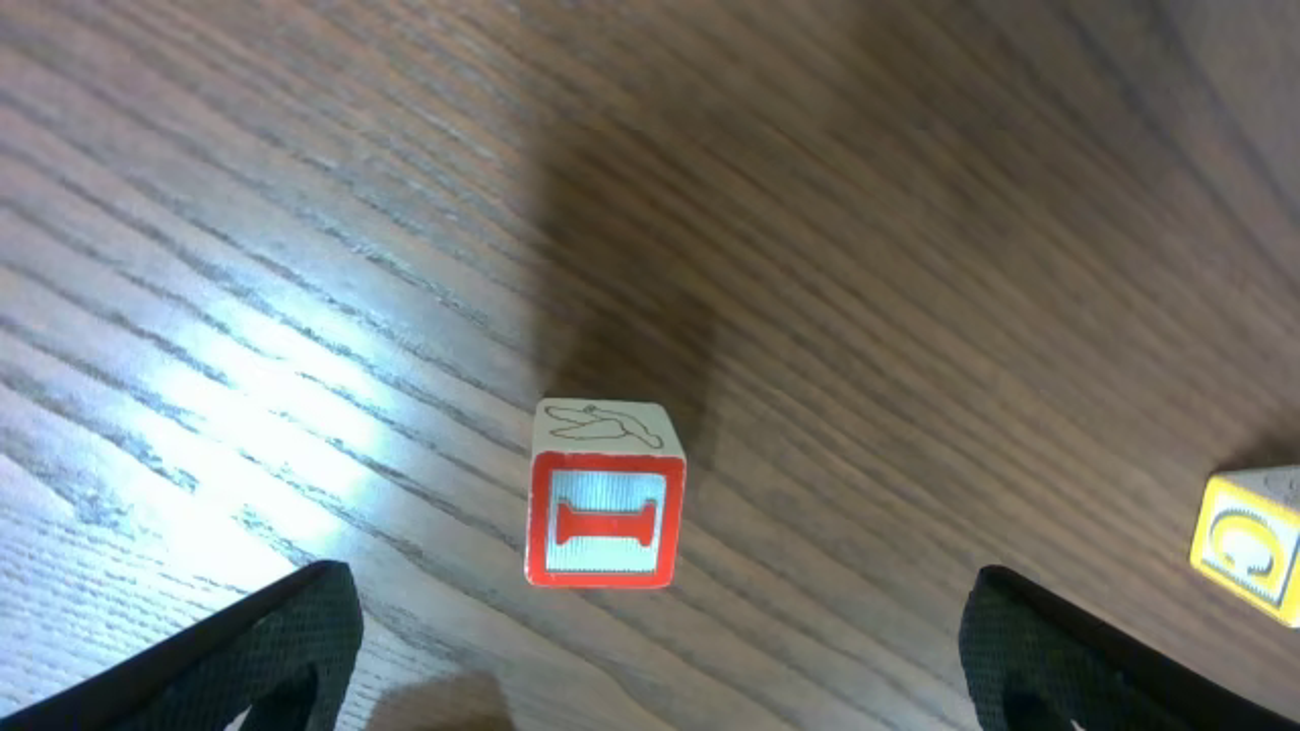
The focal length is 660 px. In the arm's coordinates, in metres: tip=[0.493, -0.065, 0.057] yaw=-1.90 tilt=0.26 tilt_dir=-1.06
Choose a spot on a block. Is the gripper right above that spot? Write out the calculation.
Block: at (606, 494)
Where the gripper would land: (619, 493)
Offset right in the image ≈ -0.002 m
Offset up in the image ≈ 0.000 m
Image right, in the arm's axes = (cos(yaw), sin(yaw)) = (cos(-1.90), sin(-1.90)) = (-0.323, -0.946)
Image up, in the arm's axes = (-sin(yaw), cos(yaw)) = (0.946, -0.323)
Move = offset right × image right + offset up × image up = -0.002 × (-0.323, -0.946) + 0.000 × (0.946, -0.323) = (0.001, 0.002) m
Target = tip + move = (0.493, -0.065) + (0.001, 0.002) = (0.494, -0.063) m
Distance to move = √(0.001² + 0.002²) = 0.002 m
Lined up (within 0.02 m)? 0.002 < 0.02, so yes
